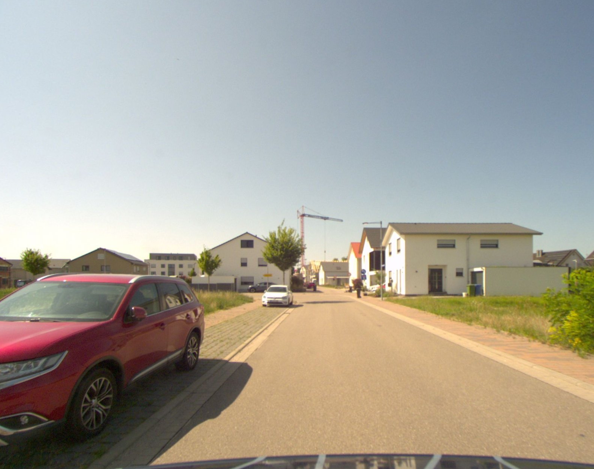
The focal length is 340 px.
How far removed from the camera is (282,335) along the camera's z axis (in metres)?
11.1

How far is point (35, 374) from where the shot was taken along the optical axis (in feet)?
9.44

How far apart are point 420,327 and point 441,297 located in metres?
18.5

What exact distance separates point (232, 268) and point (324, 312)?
118 feet

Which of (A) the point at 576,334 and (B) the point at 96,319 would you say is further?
(A) the point at 576,334

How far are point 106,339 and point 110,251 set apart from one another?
8655 cm

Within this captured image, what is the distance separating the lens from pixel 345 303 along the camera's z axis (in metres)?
25.9

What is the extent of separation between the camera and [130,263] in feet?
266

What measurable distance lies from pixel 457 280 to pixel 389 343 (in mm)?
24285

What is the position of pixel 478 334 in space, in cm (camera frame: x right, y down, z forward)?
(539, 293, 938)

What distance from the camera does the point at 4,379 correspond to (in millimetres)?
2747

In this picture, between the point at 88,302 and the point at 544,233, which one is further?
the point at 544,233

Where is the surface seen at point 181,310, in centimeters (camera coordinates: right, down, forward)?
(-195, 130, 588)

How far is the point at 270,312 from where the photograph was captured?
1915 centimetres

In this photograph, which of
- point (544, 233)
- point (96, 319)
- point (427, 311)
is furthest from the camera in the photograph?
point (544, 233)

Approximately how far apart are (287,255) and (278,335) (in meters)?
17.3

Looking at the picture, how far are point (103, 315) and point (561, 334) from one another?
943 cm

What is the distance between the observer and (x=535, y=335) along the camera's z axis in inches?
316

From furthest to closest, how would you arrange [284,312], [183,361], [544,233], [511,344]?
[544,233] > [284,312] > [511,344] > [183,361]

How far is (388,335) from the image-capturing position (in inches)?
398

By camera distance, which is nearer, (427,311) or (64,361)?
(64,361)

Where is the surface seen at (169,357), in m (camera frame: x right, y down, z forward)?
(-1.94, 1.89, 5.19)

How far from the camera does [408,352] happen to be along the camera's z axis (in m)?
7.52
